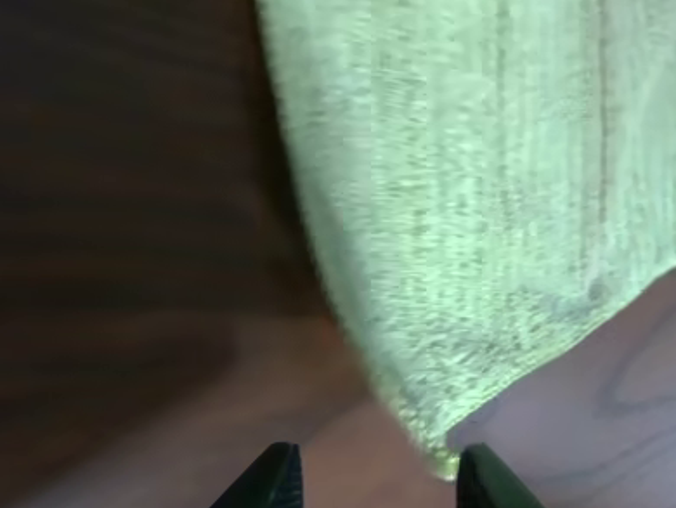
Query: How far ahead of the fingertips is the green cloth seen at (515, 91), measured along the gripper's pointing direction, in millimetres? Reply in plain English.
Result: The forward distance from the fingertips along the gripper's pointing direction to the green cloth seen at (515, 91) is 97 millimetres.
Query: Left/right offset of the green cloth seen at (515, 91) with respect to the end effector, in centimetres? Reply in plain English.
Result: In the left-right direction, the green cloth seen at (515, 91) is displaced from the claw by 4.1 centimetres right.
